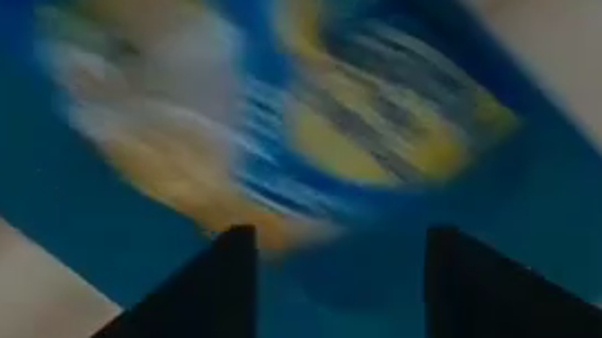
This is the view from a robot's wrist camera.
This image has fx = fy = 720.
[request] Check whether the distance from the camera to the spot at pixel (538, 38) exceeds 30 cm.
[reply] No.
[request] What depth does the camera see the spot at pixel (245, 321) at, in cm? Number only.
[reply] 8.7
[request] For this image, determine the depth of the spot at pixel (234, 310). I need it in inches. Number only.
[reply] 3.2
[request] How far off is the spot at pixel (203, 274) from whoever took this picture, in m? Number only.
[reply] 0.086
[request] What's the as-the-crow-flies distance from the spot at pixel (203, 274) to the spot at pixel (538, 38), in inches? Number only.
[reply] 7.1
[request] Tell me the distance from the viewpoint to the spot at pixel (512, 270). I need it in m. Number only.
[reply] 0.089
